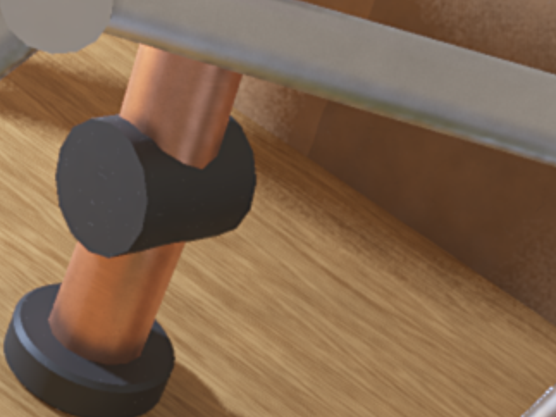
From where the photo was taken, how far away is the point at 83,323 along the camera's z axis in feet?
4.57

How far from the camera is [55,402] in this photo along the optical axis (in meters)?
1.40

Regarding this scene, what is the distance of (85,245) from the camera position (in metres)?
1.35

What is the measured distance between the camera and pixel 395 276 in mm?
1723

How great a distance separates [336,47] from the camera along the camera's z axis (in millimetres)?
1047

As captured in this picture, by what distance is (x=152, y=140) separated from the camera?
1.32m

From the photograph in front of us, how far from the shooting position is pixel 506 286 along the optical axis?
1.77 m
